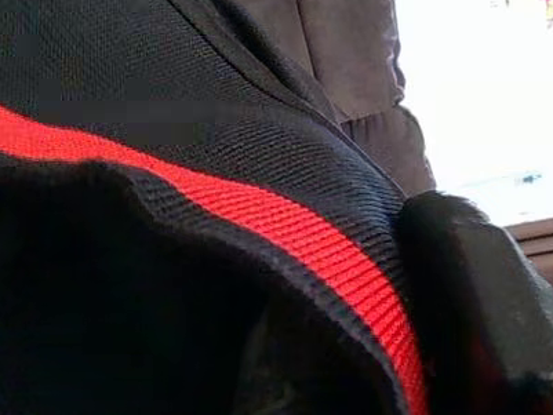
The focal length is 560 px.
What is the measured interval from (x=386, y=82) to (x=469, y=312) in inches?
38.57

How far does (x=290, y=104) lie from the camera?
0.360ft

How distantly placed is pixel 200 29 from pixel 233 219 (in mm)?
64

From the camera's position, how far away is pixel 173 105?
10.1cm

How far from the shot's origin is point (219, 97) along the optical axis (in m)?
0.105

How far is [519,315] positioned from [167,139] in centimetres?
6.0

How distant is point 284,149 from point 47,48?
0.048 meters

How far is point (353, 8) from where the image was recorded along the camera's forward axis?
0.933 metres

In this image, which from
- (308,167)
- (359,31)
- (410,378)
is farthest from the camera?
(359,31)

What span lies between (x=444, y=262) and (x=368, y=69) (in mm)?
958

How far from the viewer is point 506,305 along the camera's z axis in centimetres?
6.0

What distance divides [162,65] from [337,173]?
41 millimetres

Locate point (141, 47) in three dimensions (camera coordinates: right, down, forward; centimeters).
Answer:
(-2.5, -3.0, 10.7)

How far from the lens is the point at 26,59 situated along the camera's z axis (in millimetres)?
100

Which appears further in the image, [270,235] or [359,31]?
[359,31]

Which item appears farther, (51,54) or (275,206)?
(51,54)

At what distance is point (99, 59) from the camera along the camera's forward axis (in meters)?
0.103

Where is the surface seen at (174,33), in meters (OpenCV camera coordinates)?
(-0.020, -0.034, 0.111)

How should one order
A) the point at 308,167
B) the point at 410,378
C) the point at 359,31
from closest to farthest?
the point at 410,378 < the point at 308,167 < the point at 359,31

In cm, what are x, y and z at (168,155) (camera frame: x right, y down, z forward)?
(-1.7, -0.8, 8.9)

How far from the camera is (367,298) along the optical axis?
0.062 metres

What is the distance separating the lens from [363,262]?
6.5 cm

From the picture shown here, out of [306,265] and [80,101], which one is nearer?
[306,265]
